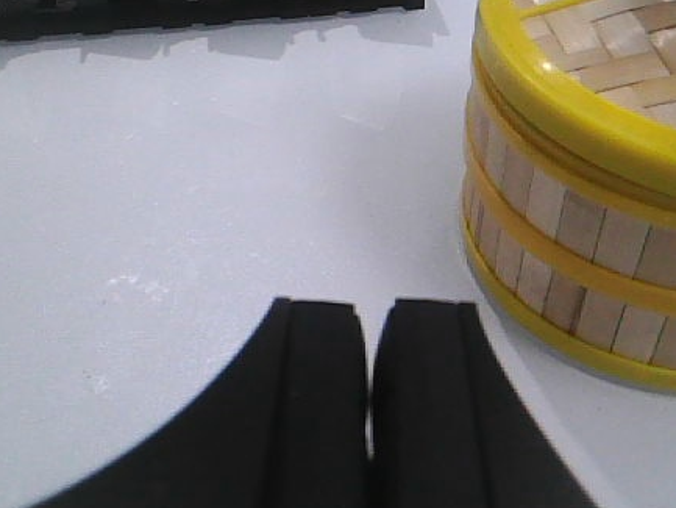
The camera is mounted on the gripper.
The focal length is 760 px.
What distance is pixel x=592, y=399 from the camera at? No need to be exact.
about 37 cm

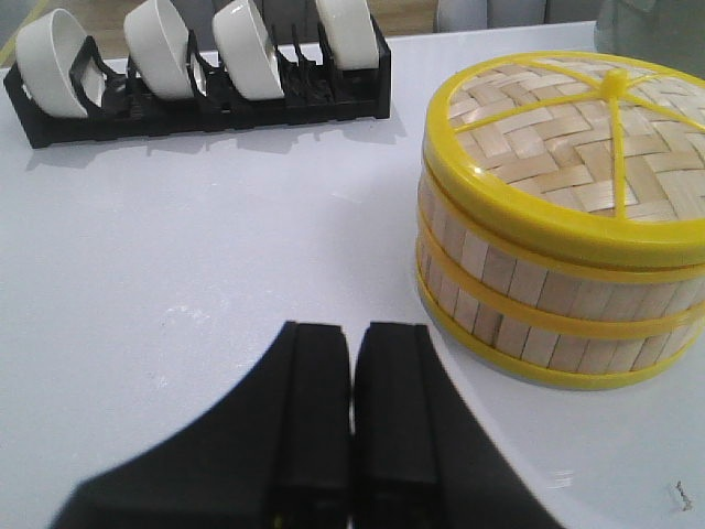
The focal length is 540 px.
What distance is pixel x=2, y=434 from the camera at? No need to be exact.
about 35 cm

